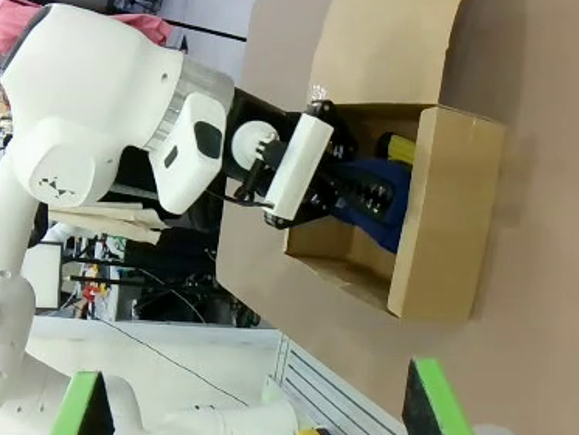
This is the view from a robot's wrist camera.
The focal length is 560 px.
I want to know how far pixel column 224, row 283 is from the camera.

108.4 cm.

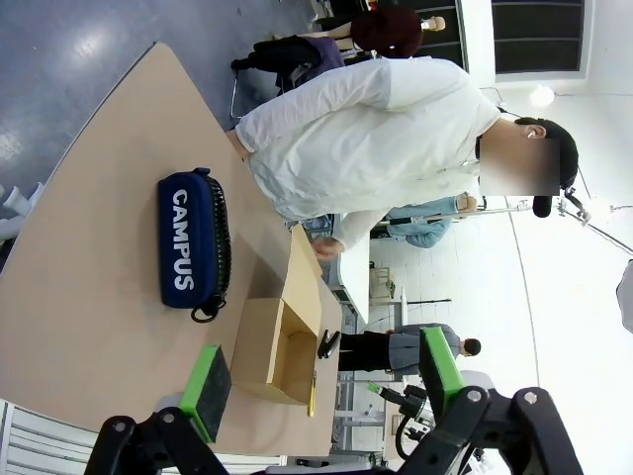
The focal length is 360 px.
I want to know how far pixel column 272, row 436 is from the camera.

78.1 cm.

